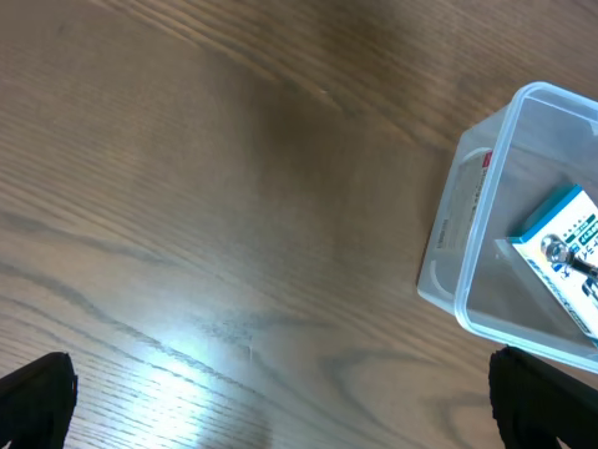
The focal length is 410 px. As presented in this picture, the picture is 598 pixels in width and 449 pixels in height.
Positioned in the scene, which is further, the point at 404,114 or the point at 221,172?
the point at 404,114

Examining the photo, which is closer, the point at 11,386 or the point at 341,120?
the point at 11,386

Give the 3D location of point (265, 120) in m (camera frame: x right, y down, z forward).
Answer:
(-0.029, -0.092, 0.360)

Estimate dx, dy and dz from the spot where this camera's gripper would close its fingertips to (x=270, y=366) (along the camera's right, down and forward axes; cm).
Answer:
(-2.3, 9.0, 25.9)

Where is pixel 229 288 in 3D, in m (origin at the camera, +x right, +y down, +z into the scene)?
(-0.060, 0.056, 0.351)

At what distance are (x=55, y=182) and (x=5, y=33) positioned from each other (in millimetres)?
132

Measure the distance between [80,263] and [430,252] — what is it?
0.993 feet

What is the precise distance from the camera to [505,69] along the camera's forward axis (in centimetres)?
39.4

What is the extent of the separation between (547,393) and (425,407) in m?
0.334

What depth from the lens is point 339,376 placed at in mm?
362

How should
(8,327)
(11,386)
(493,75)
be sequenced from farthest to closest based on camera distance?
(493,75) > (8,327) > (11,386)

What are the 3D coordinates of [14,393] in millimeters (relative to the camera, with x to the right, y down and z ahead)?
(-52, 31, 73)

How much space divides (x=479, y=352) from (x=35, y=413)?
0.383 m

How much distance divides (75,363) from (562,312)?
448mm

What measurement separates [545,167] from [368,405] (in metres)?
0.283

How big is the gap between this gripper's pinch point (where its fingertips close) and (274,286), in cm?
26.3

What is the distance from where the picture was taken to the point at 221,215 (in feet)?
1.155

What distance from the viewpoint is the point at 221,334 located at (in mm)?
349

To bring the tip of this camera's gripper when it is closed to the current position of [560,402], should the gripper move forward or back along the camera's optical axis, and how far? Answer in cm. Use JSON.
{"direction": "back", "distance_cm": 2.3}

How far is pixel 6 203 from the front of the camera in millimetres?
329

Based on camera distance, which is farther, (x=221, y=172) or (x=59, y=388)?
(x=221, y=172)

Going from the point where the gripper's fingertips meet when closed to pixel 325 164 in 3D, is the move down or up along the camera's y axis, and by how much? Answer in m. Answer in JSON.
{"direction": "up", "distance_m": 0.088}

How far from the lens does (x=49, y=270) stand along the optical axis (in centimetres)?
33.2

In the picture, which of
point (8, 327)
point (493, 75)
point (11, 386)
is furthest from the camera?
point (493, 75)

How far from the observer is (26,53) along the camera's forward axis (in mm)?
334

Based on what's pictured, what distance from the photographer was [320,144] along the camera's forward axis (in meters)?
0.366

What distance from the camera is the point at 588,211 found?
35.7 centimetres
